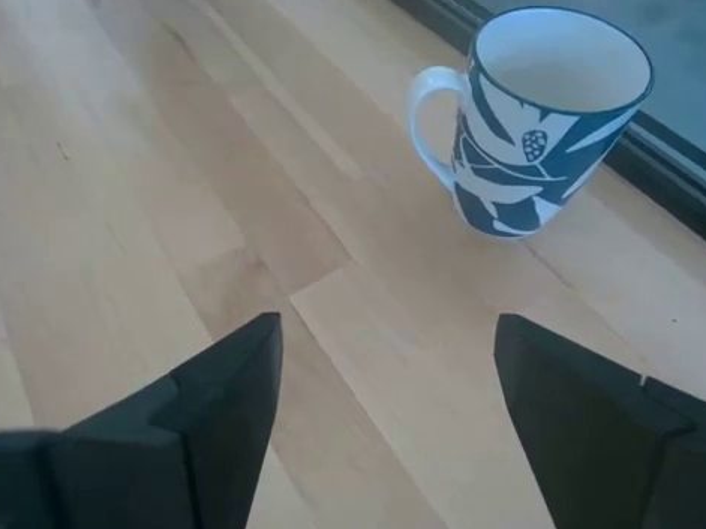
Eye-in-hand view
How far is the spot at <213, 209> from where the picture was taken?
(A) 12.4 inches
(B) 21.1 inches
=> (A) 12.4 inches
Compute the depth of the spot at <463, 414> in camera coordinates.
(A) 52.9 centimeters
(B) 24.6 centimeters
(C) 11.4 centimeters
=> (B) 24.6 centimeters
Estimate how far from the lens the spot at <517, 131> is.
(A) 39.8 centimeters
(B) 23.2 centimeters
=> (B) 23.2 centimeters
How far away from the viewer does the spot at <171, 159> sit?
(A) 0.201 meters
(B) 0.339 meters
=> (B) 0.339 meters
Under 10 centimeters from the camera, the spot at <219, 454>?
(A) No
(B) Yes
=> (B) Yes
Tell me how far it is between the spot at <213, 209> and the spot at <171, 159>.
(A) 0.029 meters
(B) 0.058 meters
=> (B) 0.058 meters
